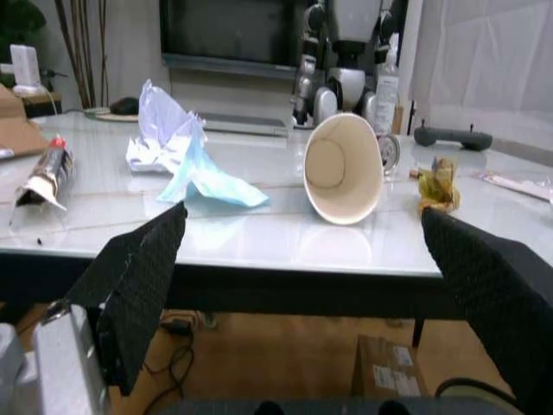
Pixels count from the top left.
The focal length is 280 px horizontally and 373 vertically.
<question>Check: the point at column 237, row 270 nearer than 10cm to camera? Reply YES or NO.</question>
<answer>NO</answer>
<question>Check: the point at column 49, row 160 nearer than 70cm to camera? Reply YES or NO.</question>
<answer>YES</answer>
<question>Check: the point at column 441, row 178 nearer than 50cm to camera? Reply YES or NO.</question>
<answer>YES</answer>
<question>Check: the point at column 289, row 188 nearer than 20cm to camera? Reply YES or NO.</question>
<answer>NO</answer>
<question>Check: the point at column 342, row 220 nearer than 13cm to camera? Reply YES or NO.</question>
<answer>NO</answer>
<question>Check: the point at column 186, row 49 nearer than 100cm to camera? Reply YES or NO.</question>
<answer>NO</answer>
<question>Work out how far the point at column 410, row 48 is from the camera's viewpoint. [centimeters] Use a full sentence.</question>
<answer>The point at column 410, row 48 sits 229cm from the camera.</answer>
